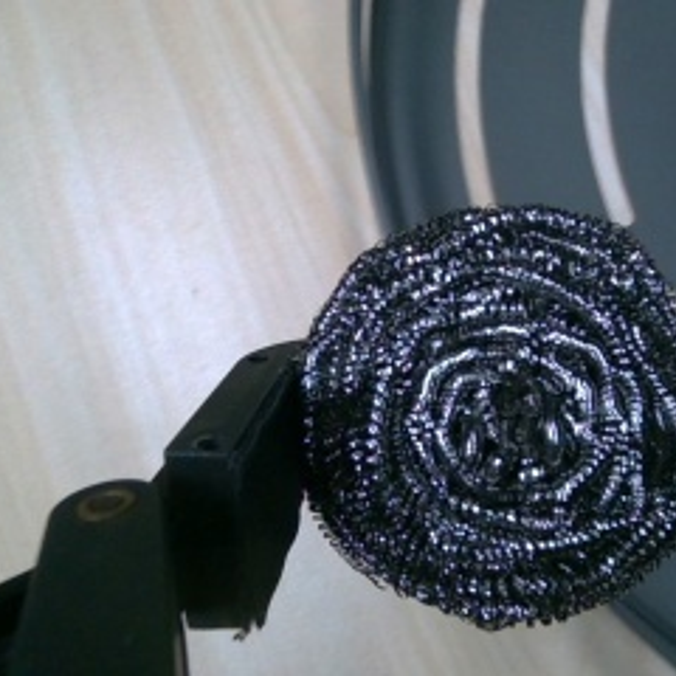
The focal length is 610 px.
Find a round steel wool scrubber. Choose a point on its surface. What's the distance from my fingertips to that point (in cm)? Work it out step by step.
Where the fingertips would meet: at (469, 373), depth ≈ 11.2 cm
Round steel wool scrubber: at (502, 390), depth ≈ 6.5 cm
Ahead = object depth − fingertip depth = 6.5 − 11.2 = -4.7 cm
Right of the fingertips ≈ 0.0 cm
Down from the fingertips ≈ -0.1 cm
Total distance = √(ahead² + right² + down²) = √((-4.7)² + 0.0² + (-0.1)²) = 4.7 cm
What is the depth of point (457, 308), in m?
0.068
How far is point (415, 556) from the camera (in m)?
0.067
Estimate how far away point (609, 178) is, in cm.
19.1
